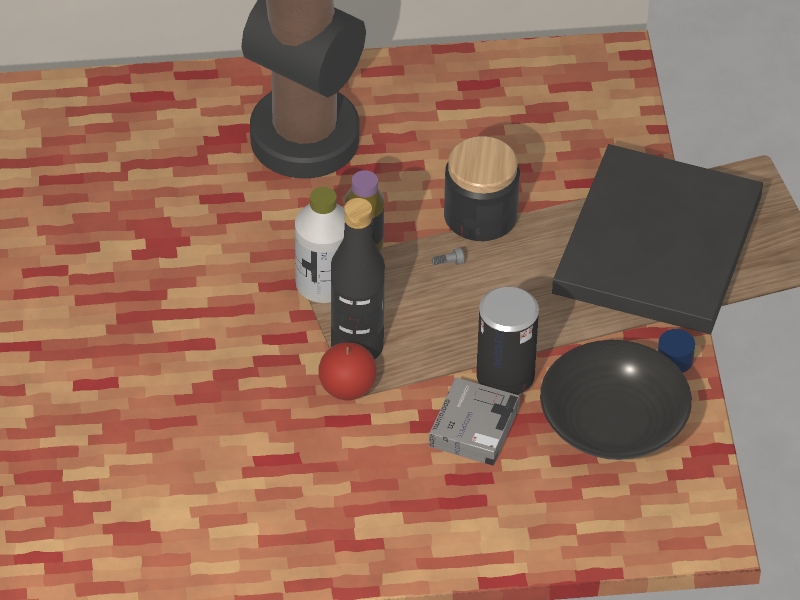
- direct distance the can at (507,340)–point (674,404): 21 centimetres.
- the box at (474,421) depth estimate: 410 centimetres.
- camera-to-jar at (481,189) distance: 424 centimetres.
- d(the jar at (481,189), the box at (474,421)): 30 centimetres.
- point (407,66) depth: 450 centimetres.
